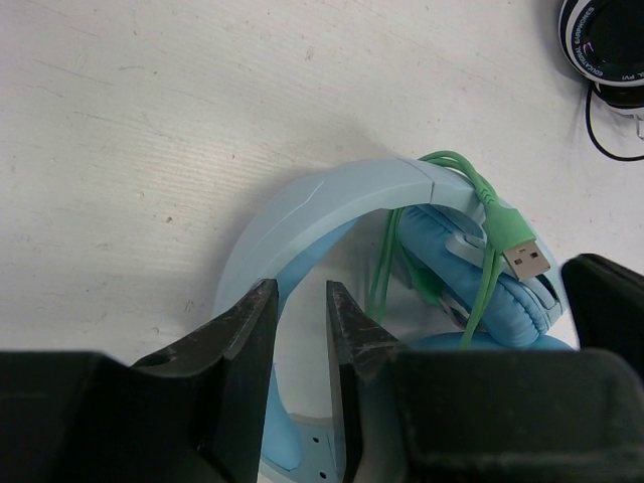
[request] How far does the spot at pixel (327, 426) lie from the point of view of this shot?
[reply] ~24.5 cm
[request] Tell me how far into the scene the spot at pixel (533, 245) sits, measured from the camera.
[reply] ~15.0 cm
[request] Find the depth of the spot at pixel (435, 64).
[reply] ~25.8 cm
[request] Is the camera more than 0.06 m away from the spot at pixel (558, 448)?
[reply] Nope
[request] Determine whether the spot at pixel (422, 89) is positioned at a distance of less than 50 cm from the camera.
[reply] Yep
